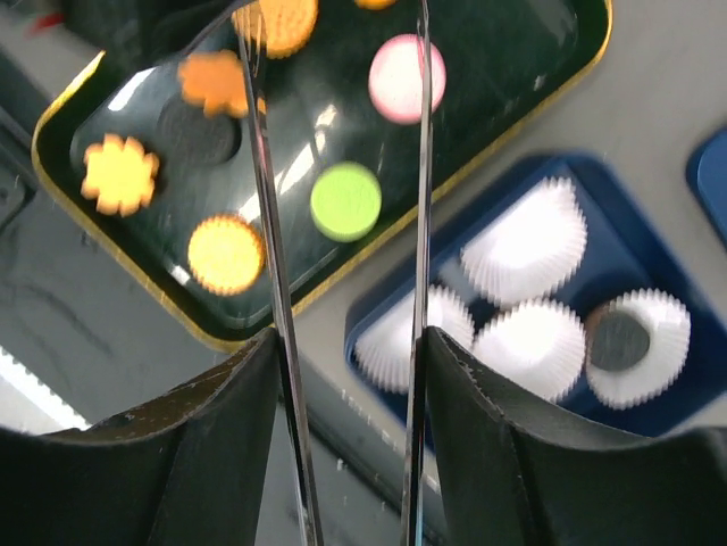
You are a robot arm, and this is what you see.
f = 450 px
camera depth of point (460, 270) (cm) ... 30.2
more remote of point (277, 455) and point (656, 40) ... point (277, 455)
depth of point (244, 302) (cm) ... 30.6
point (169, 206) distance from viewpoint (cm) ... 28.6
